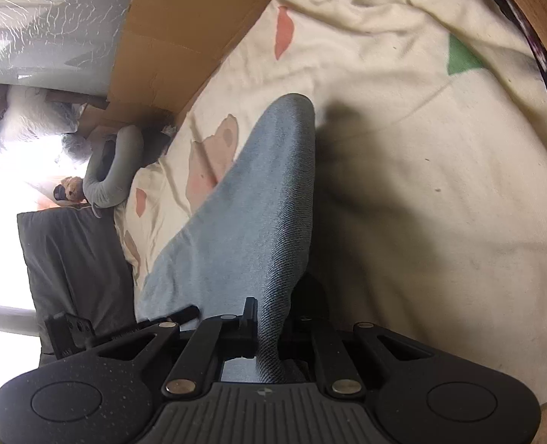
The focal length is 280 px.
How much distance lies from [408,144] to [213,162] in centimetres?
30.9

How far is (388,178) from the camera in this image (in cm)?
16.0

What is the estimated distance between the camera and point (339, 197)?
0.191 m

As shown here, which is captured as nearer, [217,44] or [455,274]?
[455,274]

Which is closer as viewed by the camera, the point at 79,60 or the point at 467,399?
the point at 467,399

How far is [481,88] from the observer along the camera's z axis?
0.104 m

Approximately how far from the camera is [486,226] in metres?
0.104

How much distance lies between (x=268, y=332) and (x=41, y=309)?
1.046 metres

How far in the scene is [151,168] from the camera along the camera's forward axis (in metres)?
0.680

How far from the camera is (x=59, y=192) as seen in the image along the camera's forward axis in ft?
2.683

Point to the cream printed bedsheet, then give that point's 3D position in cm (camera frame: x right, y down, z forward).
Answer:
(440, 179), at (8.7, -2.4, 12.9)

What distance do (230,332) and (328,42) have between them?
24.7 cm

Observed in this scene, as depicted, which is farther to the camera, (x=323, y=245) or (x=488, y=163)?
(x=323, y=245)

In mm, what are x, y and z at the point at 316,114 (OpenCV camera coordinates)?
(36, -91, 225)

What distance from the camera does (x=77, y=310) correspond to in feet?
2.454

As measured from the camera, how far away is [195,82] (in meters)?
0.601

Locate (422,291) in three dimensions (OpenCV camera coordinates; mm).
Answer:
(78, 35, 130)

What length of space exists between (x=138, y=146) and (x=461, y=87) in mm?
790
